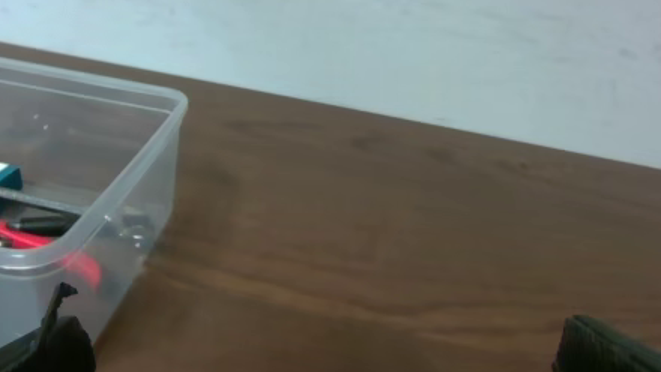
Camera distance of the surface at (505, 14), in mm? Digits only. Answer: 516
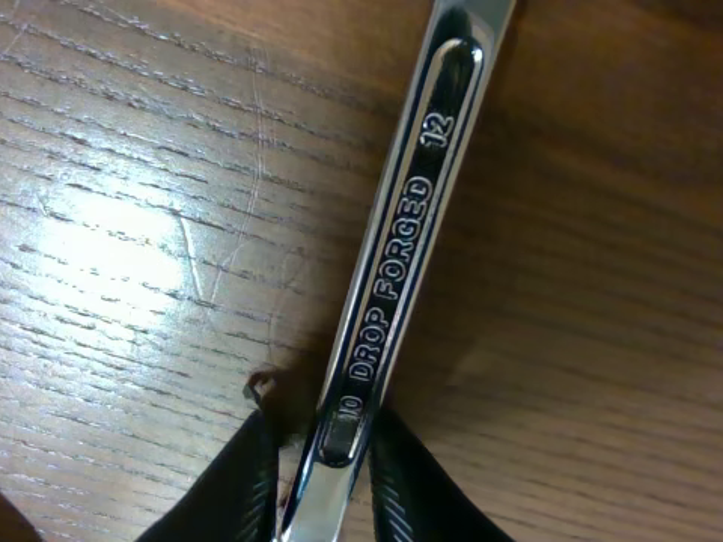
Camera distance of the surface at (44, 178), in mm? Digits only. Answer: 75
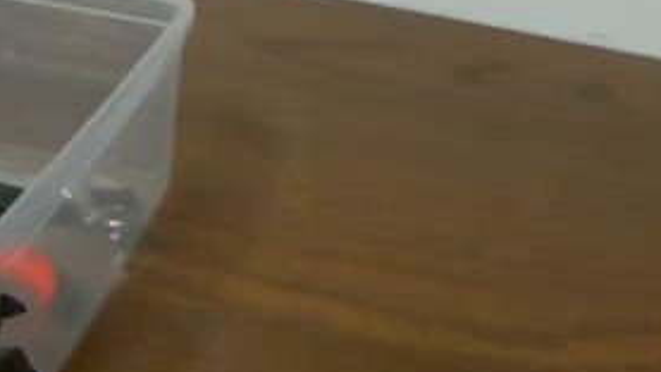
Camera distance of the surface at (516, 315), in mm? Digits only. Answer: 344
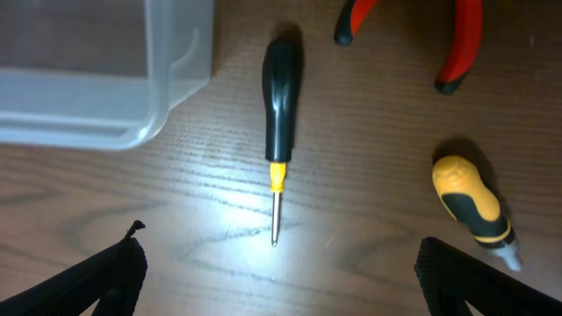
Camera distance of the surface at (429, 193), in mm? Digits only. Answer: 207
